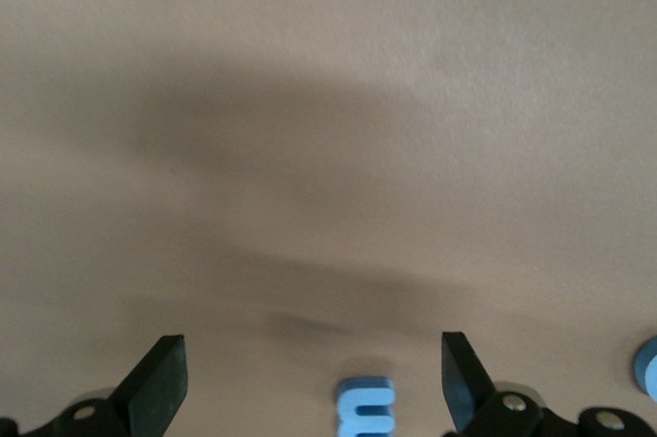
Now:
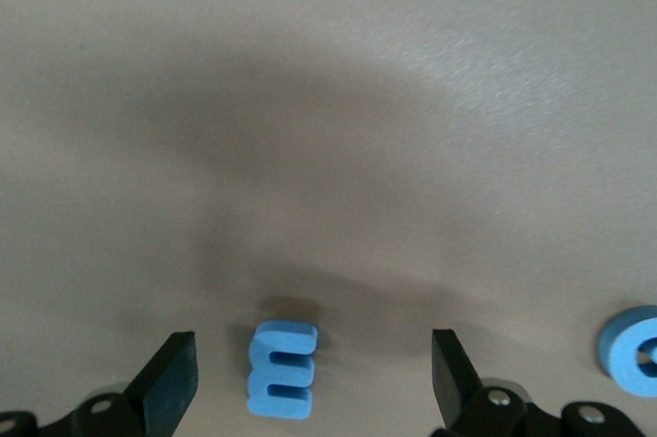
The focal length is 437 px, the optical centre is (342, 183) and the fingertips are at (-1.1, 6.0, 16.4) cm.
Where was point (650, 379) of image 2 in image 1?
out of view
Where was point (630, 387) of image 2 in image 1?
out of view
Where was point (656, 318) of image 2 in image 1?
out of view
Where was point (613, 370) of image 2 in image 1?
[649, 388]
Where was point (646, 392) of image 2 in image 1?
out of view
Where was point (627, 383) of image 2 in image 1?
out of view
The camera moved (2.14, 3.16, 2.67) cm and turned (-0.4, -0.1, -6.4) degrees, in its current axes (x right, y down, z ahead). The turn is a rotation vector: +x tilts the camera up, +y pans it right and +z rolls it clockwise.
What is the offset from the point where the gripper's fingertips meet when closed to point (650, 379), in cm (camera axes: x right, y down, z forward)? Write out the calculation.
In image 1: out of view, so can't triangulate
Depth: about 15.2 cm
Right of the camera: about 10.9 cm
Down from the camera: about 6.9 cm
From the fingertips = (right, down, depth) - fingertips = (10.9, 6.9, 15.2) - (-1.1, 6.0, 16.4) = (12.0, 0.9, -1.2) cm
Between the fingers? no
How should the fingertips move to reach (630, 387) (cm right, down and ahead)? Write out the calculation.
In image 1: out of view, so can't triangulate
Depth: about 15.3 cm
Right of the camera = (x - centre x) * depth / focal length = (630 - 342) * 15.3 / 437 = 10.1 cm
Down from the camera = (y - centre y) * depth / focal length = (387 - 183) * 15.3 / 437 = 7.1 cm
From the fingertips = (right, down, depth) - fingertips = (10.1, 7.1, 15.3) - (-1.1, 6.0, 16.4) = (11.2, 1.1, -1.1) cm
Between the fingers? no
